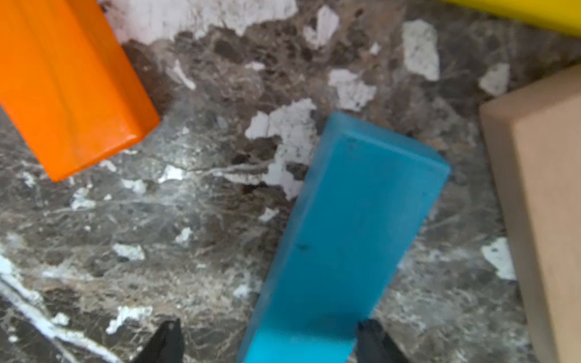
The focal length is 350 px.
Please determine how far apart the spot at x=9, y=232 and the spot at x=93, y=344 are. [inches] 1.9 inches.
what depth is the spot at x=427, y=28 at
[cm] 8.5 centimeters.
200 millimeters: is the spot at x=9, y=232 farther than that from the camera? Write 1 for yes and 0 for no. 0
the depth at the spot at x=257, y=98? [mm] 92 millimeters.
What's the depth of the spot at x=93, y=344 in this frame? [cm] 12.8 centimeters.
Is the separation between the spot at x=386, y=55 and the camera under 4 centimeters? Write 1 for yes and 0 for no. 0
